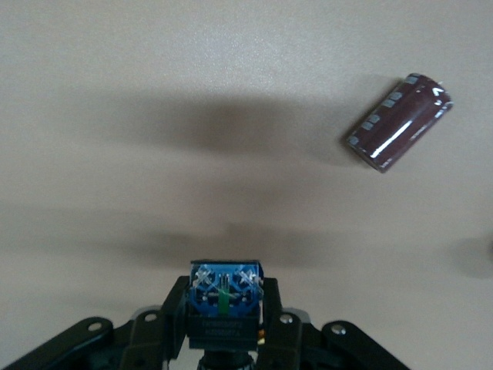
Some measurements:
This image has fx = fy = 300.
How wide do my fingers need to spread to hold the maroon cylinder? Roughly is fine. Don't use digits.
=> three centimetres
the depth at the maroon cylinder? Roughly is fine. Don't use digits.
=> sixteen centimetres
